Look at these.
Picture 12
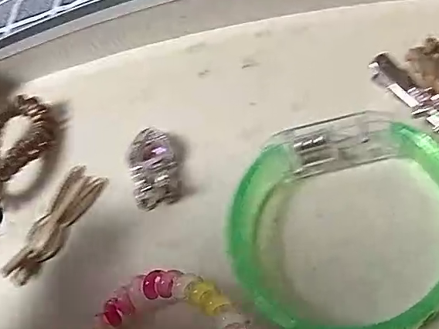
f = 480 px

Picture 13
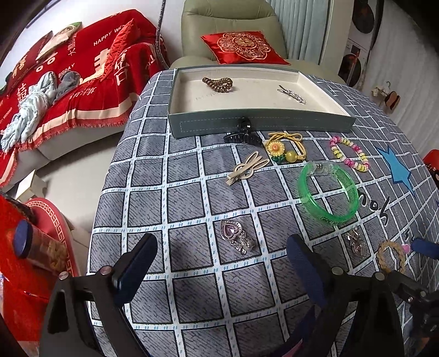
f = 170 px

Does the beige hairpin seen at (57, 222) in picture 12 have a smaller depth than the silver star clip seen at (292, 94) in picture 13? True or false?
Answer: True.
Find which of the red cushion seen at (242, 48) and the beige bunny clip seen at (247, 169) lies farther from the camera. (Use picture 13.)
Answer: The red cushion.
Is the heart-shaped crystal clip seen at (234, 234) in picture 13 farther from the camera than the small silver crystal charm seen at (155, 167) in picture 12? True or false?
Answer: False.
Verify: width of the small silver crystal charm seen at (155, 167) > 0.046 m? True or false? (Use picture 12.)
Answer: False.
